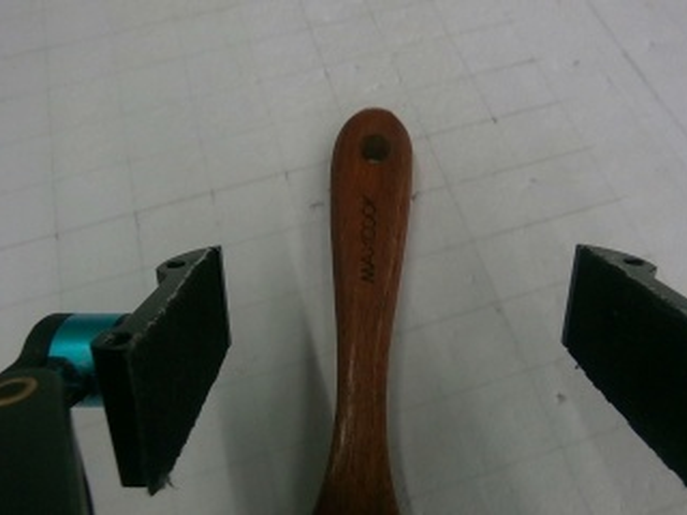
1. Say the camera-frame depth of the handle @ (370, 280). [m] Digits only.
0.121
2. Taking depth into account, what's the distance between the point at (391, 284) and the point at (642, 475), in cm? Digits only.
7.7
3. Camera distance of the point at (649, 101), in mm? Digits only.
154
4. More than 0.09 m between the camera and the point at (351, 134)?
yes
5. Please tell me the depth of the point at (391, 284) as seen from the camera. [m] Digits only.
0.122
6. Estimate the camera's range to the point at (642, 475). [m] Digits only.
0.112
